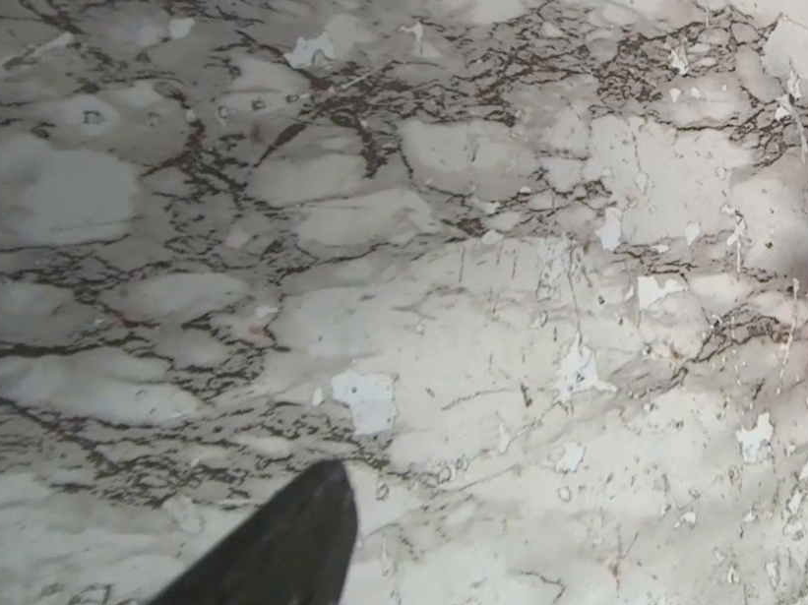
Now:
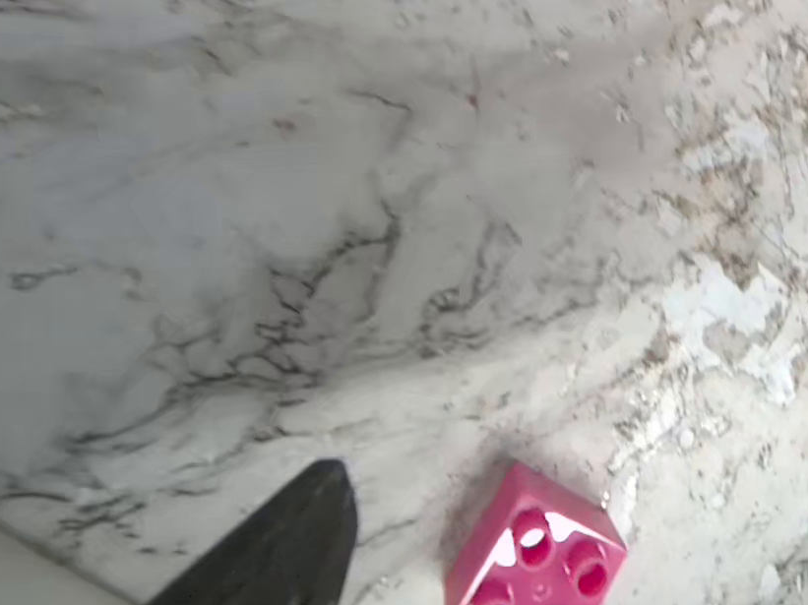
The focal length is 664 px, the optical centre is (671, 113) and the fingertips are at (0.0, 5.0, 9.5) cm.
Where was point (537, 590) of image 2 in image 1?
out of view
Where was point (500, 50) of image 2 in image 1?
[641, 516]
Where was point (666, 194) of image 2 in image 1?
out of view
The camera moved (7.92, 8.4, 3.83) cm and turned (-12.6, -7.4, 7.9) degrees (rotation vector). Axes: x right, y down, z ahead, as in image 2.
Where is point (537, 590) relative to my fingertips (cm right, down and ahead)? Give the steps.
Same point in image 1: out of view, so can't triangulate
Depth: about 15.5 cm
Right of the camera: about -3.1 cm
Down from the camera: about 10.4 cm
Offset = (right, down, depth) - fingertips = (-3.1, 10.4, 15.5) - (0.0, 5.0, 9.5) = (-3.1, 5.4, 6.0) cm
Between the fingers? no
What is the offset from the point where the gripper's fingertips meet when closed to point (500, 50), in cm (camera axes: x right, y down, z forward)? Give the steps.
Same point in image 1: (641, 516)
Lens distortion: small, but non-square pixels can throw off triangulation
Depth: about 18.5 cm
Right of the camera: about -4.8 cm
Down from the camera: about -1.6 cm
Offset = (right, down, depth) - fingertips = (-4.8, -1.6, 18.5) - (0.0, 5.0, 9.5) = (-4.8, -6.6, 9.0) cm
Between the fingers? no
